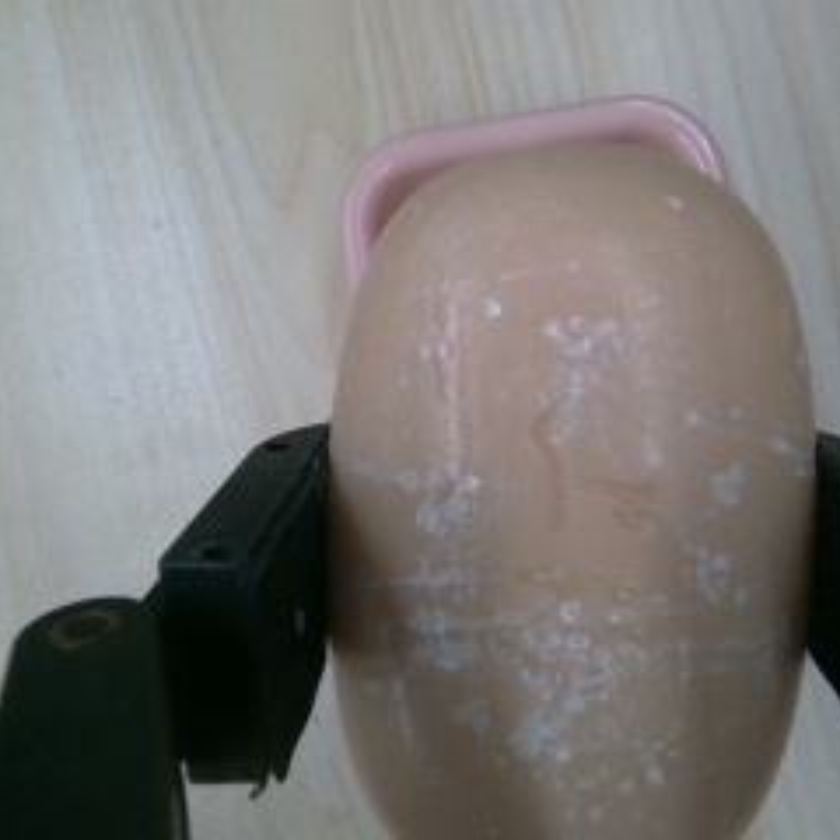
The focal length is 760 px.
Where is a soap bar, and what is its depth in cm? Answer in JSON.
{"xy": [575, 432], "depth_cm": 7.2}
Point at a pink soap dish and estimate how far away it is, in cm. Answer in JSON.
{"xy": [638, 120], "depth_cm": 16.5}
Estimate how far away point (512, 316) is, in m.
0.073
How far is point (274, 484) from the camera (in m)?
0.079
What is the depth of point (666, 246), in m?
0.074
